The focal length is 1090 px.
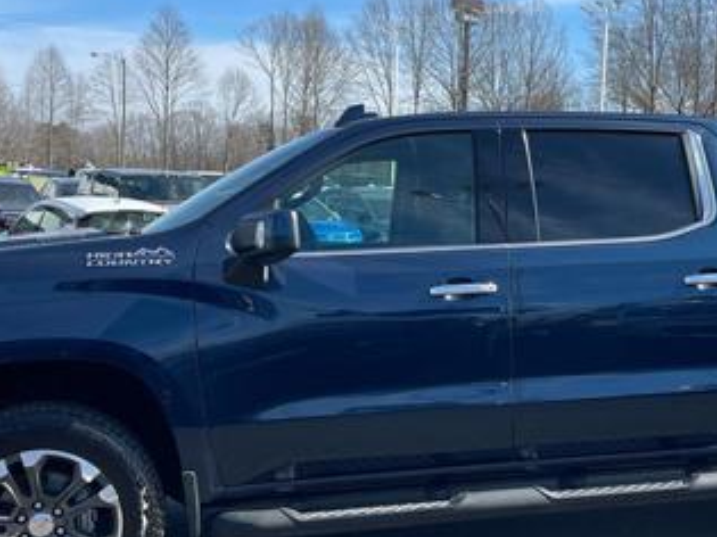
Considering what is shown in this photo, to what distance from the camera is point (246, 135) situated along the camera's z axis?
62432 millimetres

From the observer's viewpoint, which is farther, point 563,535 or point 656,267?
point 563,535

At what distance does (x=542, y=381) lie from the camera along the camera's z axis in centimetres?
433

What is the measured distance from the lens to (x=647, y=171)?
15.3 feet

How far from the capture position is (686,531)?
5.24 metres

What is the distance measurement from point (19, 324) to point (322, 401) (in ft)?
3.73

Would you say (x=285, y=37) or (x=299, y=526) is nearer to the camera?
(x=299, y=526)

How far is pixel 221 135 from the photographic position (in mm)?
64075

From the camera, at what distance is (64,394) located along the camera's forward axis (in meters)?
4.37

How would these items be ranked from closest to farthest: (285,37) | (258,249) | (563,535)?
1. (258,249)
2. (563,535)
3. (285,37)

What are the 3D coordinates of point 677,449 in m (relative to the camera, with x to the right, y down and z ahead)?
(1.36, 0.78, 4.55)

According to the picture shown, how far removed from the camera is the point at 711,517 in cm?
545

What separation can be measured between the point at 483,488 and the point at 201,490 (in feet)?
3.64

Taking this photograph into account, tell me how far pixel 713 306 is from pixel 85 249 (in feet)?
8.30

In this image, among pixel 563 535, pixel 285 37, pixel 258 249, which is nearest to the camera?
pixel 258 249

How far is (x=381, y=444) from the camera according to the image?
427 cm

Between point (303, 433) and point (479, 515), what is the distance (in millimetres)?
768

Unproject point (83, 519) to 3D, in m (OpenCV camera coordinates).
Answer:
(-1.02, 0.94, 4.19)

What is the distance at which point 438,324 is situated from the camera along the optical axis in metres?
4.26

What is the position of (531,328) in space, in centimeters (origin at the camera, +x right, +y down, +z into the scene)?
(69, 24, 432)

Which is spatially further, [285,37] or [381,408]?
[285,37]

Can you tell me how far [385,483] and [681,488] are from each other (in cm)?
125

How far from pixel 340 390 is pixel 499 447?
707 mm
